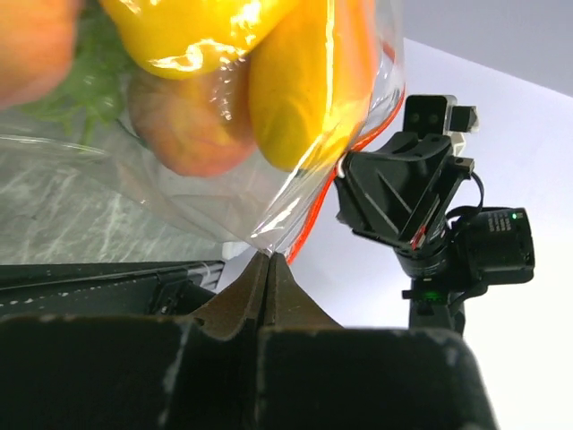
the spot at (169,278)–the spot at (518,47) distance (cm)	89.5
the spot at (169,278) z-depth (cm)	51.7
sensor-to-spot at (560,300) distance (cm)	82.8
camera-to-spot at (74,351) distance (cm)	3.2
